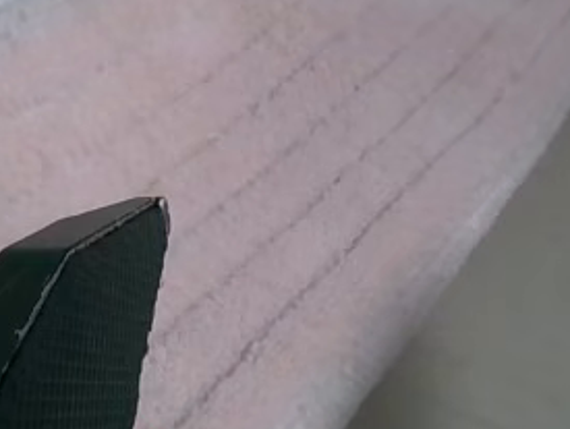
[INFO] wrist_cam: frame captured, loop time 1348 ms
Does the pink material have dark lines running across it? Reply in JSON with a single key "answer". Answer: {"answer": "yes"}
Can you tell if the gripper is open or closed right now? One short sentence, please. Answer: Only one dark finger is in view, so I can't tell whether the gripper is open or closed.
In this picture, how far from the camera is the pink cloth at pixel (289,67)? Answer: about 0.171 m
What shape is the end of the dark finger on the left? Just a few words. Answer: Angular, tapering to a point
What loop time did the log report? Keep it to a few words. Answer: 1348 ms
